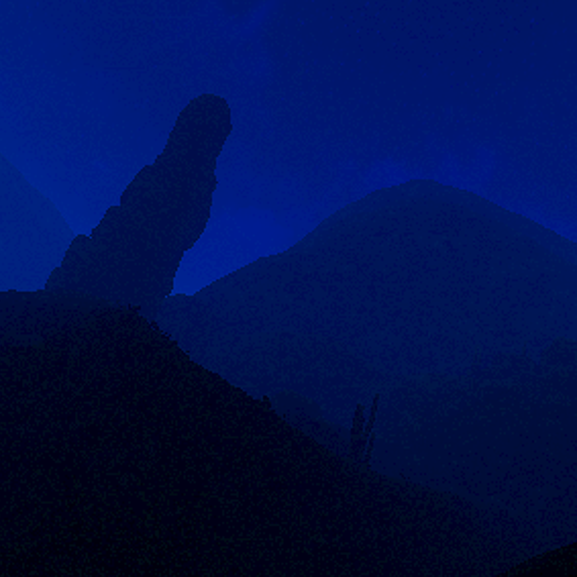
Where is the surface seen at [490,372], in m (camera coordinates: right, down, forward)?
(20.92, 8.42, 67.55)

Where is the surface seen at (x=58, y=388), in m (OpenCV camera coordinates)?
(-10.94, 4.55, 34.24)

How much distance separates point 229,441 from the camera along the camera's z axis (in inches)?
1275

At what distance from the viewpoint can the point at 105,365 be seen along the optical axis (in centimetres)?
3682

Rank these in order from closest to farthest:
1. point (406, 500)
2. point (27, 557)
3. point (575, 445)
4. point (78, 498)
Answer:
point (27, 557), point (78, 498), point (406, 500), point (575, 445)

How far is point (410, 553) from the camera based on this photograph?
112 feet

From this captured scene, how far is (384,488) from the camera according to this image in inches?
1544

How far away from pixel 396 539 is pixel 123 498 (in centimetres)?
1430

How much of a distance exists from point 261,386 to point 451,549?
3731cm

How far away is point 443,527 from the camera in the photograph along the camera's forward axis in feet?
127

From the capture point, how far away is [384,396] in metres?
68.2

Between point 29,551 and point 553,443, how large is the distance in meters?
38.5

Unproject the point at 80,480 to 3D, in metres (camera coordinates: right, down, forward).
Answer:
(-7.99, 7.28, 28.38)

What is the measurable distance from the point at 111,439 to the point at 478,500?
2770 cm

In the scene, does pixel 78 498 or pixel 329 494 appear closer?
pixel 78 498

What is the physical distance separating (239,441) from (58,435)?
792 centimetres

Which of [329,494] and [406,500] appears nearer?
[329,494]

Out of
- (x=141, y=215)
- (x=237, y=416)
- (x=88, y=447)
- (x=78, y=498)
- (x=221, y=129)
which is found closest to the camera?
(x=78, y=498)

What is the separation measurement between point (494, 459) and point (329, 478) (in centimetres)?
2129

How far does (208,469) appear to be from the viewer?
30460 mm

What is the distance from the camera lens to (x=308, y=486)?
33.8 metres

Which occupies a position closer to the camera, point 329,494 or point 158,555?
point 158,555

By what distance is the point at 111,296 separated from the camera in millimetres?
66757
